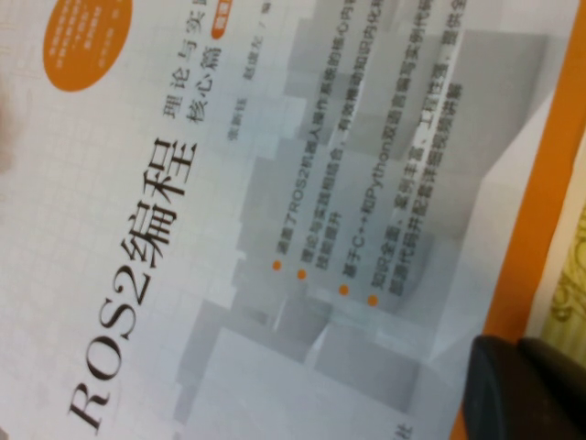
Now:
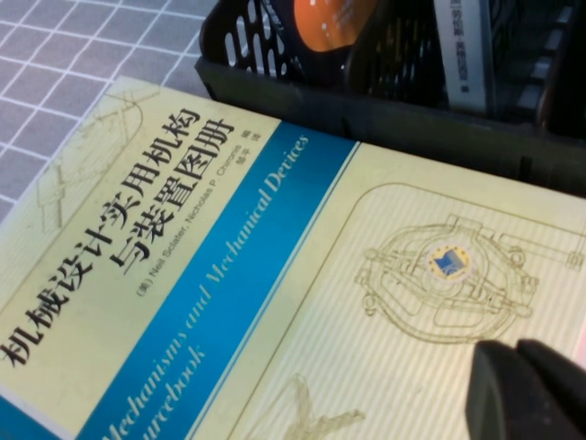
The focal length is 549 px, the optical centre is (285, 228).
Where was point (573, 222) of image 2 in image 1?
out of view
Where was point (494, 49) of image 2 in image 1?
out of view
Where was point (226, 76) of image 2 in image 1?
out of view
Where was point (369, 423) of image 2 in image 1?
out of view
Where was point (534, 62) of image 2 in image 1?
out of view
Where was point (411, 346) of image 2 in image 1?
out of view
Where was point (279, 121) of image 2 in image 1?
out of view
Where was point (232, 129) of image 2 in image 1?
out of view
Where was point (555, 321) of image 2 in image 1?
out of view
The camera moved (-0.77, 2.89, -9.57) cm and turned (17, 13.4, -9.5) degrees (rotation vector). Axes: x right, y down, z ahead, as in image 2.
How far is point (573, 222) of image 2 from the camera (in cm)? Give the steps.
In image 1: out of view, so can't triangulate
Estimated depth: about 22.3 cm
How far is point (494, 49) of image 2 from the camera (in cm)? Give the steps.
In image 1: out of view, so can't triangulate
Estimated depth: about 26.1 cm
